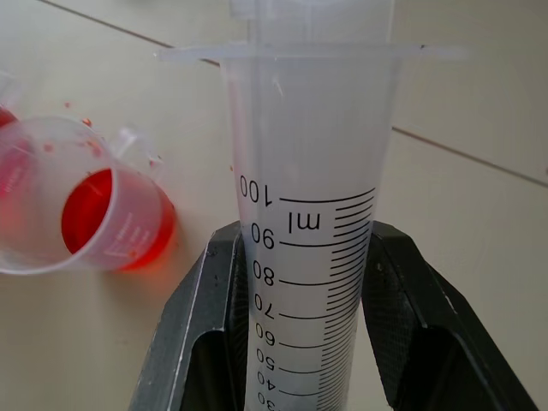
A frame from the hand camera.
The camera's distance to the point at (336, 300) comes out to 7.6 cm.
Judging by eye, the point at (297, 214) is 6.5 cm from the camera.
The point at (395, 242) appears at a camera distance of 7.4 cm.
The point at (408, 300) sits 6.1 cm from the camera.
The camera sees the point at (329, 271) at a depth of 7.1 cm.
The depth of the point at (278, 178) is 6.3 cm.
